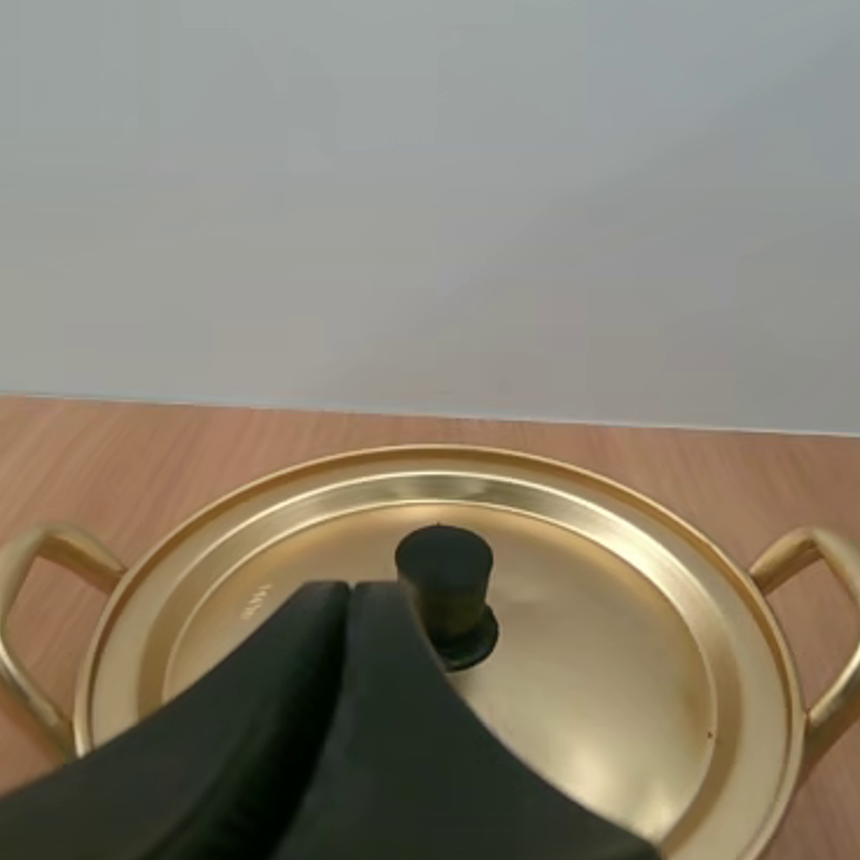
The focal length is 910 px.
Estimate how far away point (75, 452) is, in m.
0.41
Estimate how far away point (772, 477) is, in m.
0.41
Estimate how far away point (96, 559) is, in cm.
24.2
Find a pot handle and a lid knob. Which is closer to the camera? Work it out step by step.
Pot handle: pixel (59, 543), depth ≈ 23.0 cm
Lid knob: pixel (445, 564), depth ≈ 20.8 cm
Comparison: 20.8 < 23.0
Closer to the camera: lid knob
